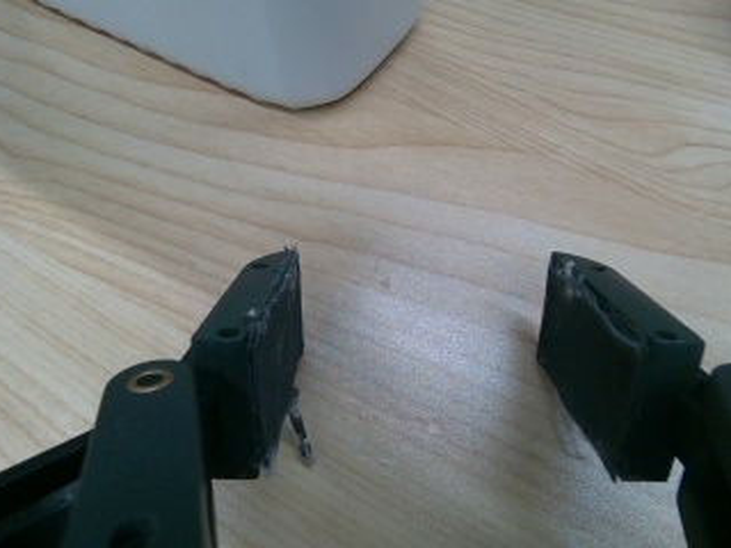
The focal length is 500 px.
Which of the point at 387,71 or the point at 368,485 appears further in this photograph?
the point at 387,71

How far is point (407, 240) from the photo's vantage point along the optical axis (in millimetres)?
122

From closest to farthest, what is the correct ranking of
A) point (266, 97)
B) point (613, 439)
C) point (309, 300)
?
point (613, 439)
point (309, 300)
point (266, 97)

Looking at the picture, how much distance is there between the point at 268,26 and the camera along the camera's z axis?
0.117 meters

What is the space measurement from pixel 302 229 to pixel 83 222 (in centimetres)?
5.6

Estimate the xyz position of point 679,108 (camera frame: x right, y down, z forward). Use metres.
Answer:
(0.093, -0.049, 0.142)

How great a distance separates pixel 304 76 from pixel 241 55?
17 millimetres

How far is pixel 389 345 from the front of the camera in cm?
10.9

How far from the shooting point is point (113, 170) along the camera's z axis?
0.136m

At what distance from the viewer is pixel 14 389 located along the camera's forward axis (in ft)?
0.349

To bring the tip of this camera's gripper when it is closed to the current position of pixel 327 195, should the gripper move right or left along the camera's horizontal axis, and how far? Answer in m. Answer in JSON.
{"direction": "left", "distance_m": 0.023}

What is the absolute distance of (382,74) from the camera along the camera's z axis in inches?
5.99

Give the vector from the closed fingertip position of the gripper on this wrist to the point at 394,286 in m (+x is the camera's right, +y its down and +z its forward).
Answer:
(-0.006, -0.004, 0.004)

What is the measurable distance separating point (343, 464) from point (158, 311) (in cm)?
5.4

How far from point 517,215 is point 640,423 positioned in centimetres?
6.7

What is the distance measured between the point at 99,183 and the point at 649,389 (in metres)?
0.135

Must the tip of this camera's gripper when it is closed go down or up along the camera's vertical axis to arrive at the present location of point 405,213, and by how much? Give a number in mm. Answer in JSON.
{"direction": "up", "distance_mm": 22}

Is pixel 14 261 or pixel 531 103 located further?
pixel 531 103

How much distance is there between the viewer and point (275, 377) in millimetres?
78

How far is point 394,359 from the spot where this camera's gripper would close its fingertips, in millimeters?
15

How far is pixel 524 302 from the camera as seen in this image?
0.113 metres

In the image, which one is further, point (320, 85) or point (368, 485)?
point (320, 85)

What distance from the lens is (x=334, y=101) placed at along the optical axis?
0.146 m

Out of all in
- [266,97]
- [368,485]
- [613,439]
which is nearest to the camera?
[613,439]

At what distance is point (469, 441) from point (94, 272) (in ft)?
0.309

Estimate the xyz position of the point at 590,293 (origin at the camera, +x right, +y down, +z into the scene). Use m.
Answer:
(0.036, 0.003, 0.079)

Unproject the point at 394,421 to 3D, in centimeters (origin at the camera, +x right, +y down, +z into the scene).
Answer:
(0.6, 3.0, 10.1)
